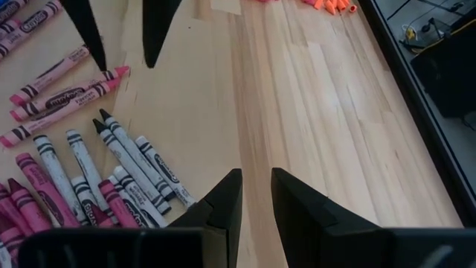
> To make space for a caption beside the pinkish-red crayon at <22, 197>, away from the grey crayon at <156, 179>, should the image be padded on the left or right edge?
left
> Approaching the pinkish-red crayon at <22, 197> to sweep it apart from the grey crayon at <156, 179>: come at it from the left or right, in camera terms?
right
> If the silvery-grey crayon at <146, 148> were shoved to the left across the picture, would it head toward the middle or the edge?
the edge
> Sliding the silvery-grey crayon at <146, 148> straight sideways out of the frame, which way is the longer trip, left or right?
right
